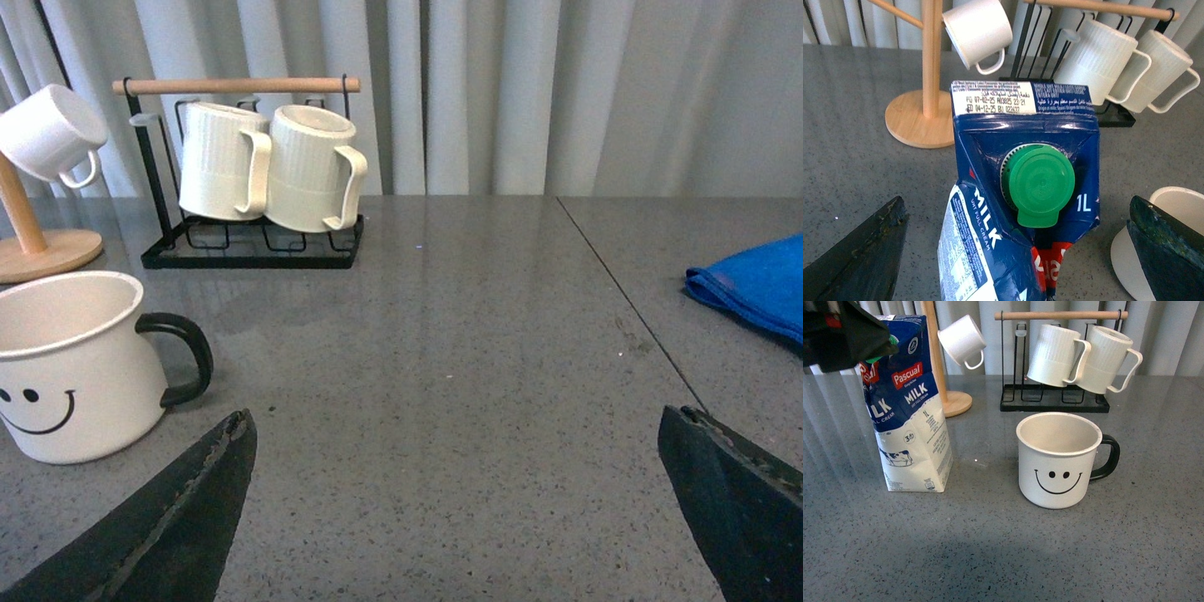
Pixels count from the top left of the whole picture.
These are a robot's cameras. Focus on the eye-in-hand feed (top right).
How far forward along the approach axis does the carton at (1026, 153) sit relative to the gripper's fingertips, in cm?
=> 1.3 cm
